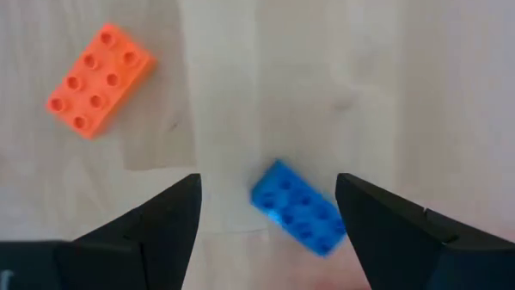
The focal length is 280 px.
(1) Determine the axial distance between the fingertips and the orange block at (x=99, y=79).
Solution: about 0.067 meters
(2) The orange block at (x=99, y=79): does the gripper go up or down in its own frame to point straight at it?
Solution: up
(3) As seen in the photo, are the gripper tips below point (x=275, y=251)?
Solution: no
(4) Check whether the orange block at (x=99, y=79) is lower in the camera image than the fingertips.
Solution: no
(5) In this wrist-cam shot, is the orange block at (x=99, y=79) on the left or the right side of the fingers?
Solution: left
